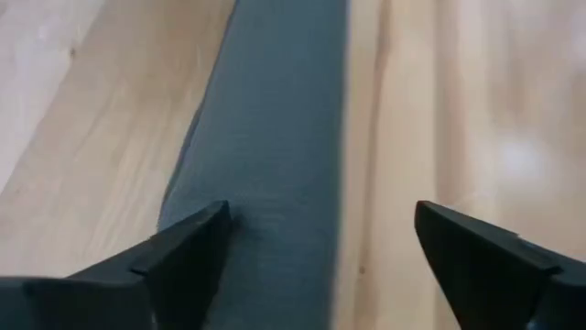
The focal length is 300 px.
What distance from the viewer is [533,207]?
23.6 centimetres

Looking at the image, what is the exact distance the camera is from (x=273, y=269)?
119 millimetres

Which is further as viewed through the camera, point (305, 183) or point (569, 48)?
point (569, 48)

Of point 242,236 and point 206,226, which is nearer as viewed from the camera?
point 206,226

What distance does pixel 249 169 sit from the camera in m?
0.13

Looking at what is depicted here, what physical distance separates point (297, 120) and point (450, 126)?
159 millimetres

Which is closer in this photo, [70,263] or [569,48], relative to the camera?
[70,263]

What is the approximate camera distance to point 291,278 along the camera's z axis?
0.12 m

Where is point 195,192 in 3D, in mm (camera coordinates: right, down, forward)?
(-43, 10, 127)

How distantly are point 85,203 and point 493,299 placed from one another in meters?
0.19

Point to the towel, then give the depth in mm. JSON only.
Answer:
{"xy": [274, 137], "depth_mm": 143}

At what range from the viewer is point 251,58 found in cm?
16.2

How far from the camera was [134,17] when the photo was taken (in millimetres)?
212

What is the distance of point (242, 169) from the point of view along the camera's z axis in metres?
0.13

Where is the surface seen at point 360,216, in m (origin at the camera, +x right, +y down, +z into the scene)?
(0.043, 0.033, 0.199)

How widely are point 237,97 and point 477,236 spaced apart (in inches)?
4.68

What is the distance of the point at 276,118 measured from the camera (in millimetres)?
148

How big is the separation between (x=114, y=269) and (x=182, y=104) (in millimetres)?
155
